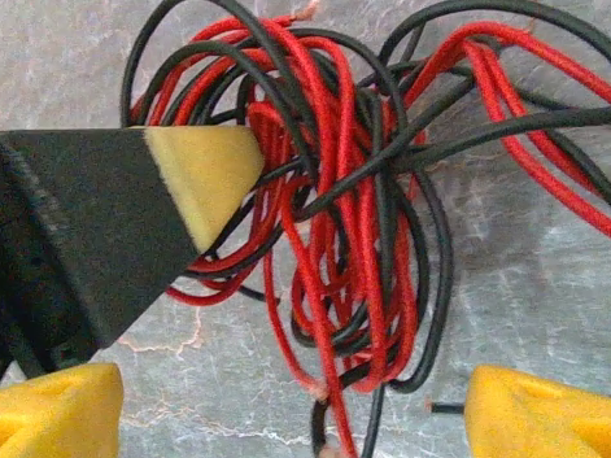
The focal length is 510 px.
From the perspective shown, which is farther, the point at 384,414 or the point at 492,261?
the point at 384,414

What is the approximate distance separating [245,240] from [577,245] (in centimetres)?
14.0

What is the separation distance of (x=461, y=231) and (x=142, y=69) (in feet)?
0.73

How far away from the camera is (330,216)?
5.40 inches

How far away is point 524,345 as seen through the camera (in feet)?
0.52

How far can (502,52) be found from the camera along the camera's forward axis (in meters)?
0.16

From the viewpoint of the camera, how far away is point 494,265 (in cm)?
16.5

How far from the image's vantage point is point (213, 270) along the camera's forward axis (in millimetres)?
160

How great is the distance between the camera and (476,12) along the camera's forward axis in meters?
0.17

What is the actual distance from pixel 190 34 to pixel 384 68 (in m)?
0.17

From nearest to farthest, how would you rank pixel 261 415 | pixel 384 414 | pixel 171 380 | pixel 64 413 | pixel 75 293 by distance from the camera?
1. pixel 64 413
2. pixel 75 293
3. pixel 384 414
4. pixel 261 415
5. pixel 171 380

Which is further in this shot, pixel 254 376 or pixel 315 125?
pixel 254 376

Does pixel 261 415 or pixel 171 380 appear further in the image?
pixel 171 380

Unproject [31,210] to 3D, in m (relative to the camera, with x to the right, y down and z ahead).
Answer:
(-0.067, -0.004, 0.121)

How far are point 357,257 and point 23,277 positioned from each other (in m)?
0.08

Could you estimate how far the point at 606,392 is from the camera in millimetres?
145

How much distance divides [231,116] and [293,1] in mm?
91

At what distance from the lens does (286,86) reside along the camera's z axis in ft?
0.42

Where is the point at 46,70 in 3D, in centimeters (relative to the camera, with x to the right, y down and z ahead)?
(-20.8, -12.7, 39.2)

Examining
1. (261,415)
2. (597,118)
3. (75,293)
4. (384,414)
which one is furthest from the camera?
(261,415)

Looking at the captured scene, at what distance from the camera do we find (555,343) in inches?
6.03

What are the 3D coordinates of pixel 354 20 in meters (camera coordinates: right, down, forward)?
(0.020, -0.085, 0.203)

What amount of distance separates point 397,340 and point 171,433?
0.583ft
